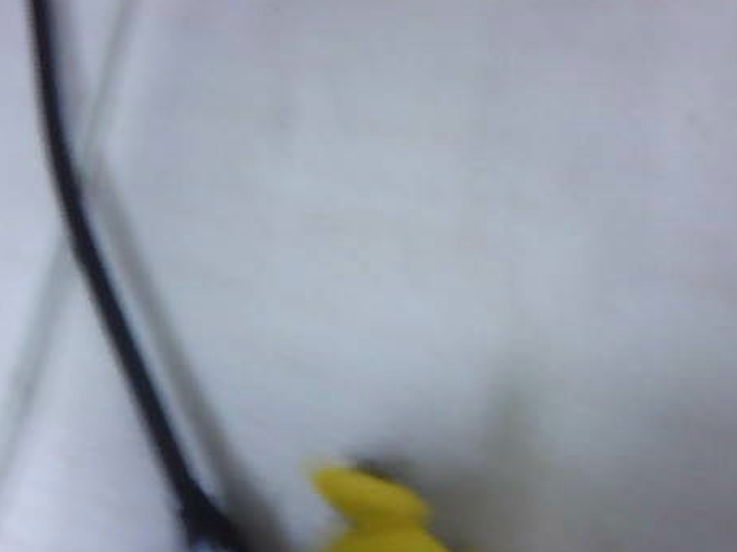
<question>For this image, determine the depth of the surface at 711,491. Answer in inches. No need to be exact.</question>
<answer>Close to 4 inches.</answer>
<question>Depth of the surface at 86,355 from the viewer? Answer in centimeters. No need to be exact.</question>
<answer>I'd estimate 15 centimeters.</answer>
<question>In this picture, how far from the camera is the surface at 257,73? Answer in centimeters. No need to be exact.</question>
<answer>Its depth is about 14 centimeters.</answer>
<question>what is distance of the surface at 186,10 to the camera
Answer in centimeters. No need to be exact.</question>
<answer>Depth: 15 centimeters.</answer>
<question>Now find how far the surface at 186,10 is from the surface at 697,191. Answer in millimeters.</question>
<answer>They're about 108 millimeters apart.</answer>
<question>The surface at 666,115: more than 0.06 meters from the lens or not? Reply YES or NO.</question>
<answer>YES.</answer>
